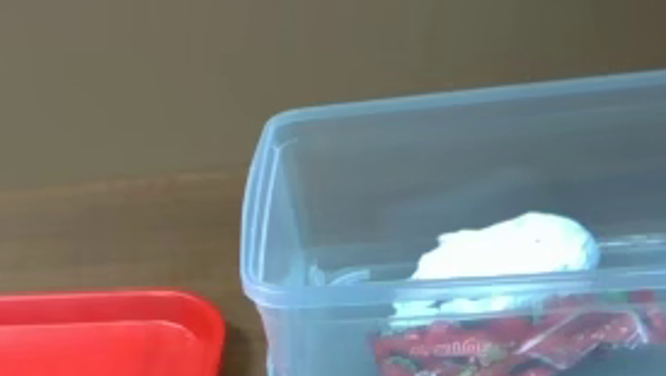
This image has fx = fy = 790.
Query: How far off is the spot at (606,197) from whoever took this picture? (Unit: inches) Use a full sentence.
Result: The spot at (606,197) lies at roughly 18.4 inches from the camera.
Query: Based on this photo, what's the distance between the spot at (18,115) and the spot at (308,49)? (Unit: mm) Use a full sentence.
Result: The spot at (18,115) and the spot at (308,49) sit about 241 millimetres from each other.
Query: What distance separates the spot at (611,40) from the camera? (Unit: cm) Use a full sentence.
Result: The spot at (611,40) has a depth from the camera of 58.4 centimetres.
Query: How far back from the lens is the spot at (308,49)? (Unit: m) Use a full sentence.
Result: Seen from the camera, the spot at (308,49) lies at a depth of 0.585 metres.
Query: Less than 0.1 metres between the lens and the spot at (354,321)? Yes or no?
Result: No.
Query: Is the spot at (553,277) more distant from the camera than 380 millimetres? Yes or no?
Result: No.
